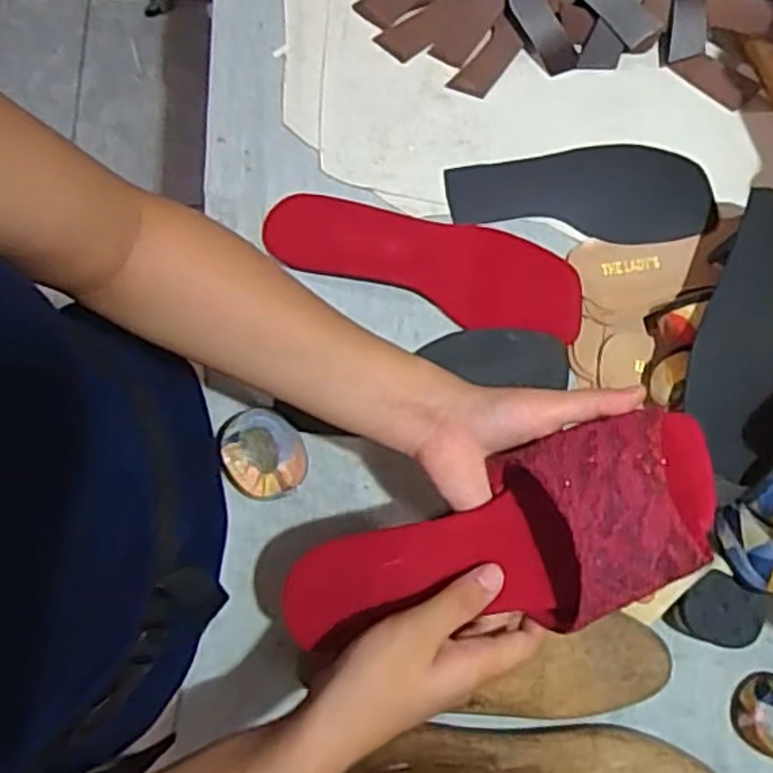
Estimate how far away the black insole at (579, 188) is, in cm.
61.7
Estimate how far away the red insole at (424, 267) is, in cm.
58.1
